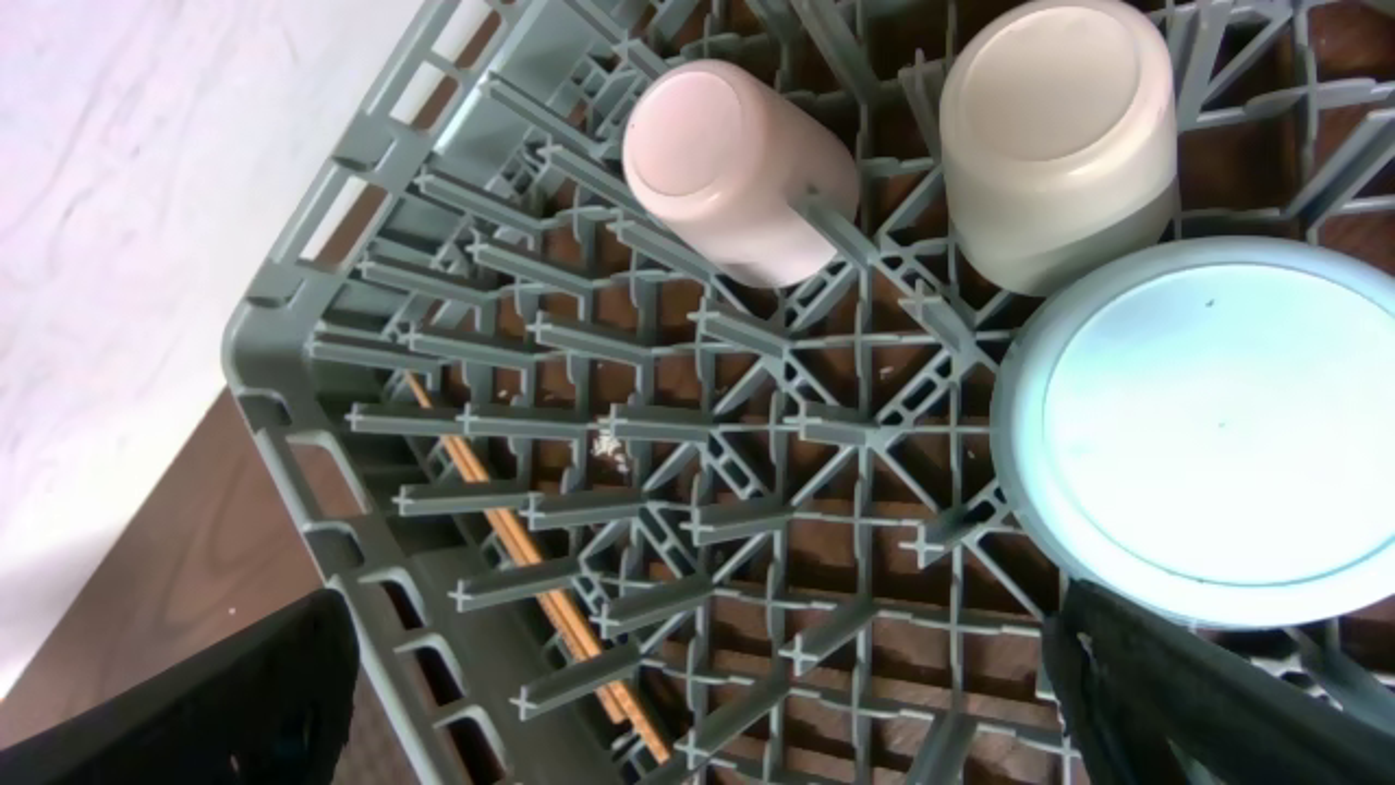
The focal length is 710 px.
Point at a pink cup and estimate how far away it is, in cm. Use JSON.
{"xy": [731, 162], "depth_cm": 23.6}
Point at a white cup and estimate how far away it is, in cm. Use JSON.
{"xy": [1064, 142], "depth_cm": 18.8}
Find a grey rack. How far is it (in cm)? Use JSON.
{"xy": [373, 328], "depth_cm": 44.2}
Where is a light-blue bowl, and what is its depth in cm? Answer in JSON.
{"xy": [1210, 426], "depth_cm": 17.6}
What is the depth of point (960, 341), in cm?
26.9
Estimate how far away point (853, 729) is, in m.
0.29
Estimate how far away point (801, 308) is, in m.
0.32
